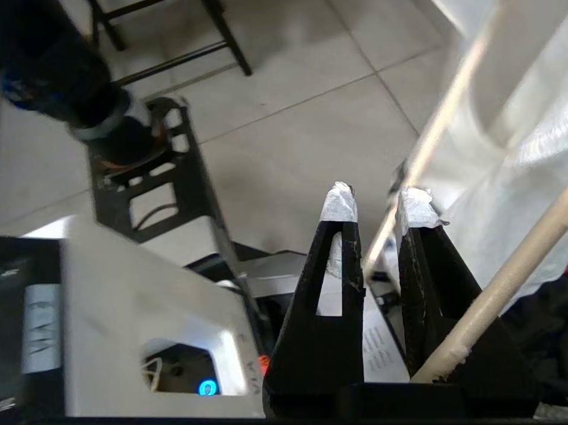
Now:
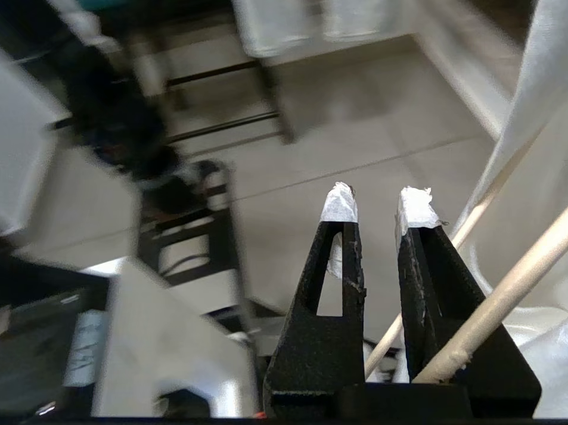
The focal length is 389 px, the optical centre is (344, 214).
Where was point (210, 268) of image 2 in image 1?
[182, 217]
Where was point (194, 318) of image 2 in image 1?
[174, 272]
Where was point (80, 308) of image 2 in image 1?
[25, 282]
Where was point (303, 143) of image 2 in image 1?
[263, 72]
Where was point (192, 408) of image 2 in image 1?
[191, 361]
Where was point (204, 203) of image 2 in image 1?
[169, 145]
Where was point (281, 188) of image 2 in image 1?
[246, 124]
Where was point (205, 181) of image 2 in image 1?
[165, 120]
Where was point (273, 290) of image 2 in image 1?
[254, 231]
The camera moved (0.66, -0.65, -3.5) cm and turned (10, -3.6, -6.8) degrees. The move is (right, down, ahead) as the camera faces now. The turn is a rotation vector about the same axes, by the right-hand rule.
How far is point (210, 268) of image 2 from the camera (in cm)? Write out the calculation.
Same point in image 1: (182, 217)
Lens distortion: small
Corrected for the turn = (182, 217) rotated by (-10, 3.6, 6.8) degrees = (205, 267)
Parallax in x = 205 - 210 = -5 px, too small to triangulate
Estimated depth ≈ 51.8 cm
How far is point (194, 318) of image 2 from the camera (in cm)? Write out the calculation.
Same point in image 1: (174, 272)
Lens distortion: small
Corrected for the turn = (174, 272) rotated by (-10, 3.6, 6.8) degrees = (187, 322)
Parallax in x = 187 - 194 = -7 px, too small to triangulate
Estimated depth ≈ 33.5 cm
